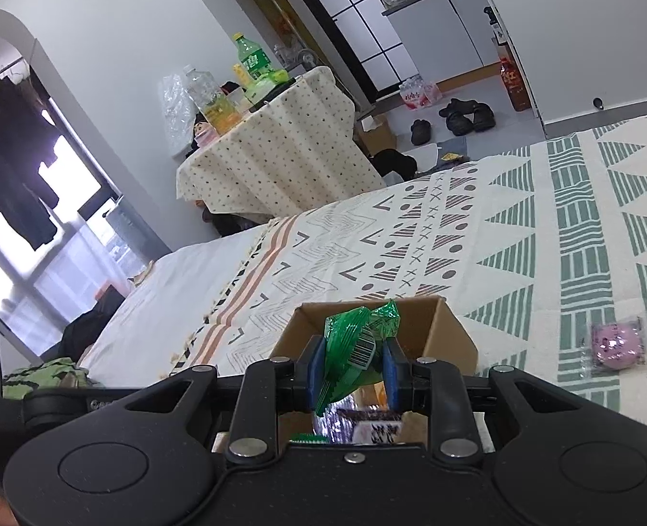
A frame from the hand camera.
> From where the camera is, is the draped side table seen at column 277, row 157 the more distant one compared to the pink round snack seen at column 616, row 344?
Yes
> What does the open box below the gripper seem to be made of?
Brown cardboard
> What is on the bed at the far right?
A pink round item in clear wrapping
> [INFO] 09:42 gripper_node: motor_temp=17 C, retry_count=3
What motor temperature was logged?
17 C
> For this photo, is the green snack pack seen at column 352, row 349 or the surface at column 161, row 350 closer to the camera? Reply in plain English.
The green snack pack seen at column 352, row 349, I think.
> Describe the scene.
A black gripper holds a shiny green package above an open cardboard box on a bed with a patterned cover. Behind the bed is a table with a dotted cloth and bottles on top, with dark footwear on the floor nearby. Clothes hang by a bright window on the left.
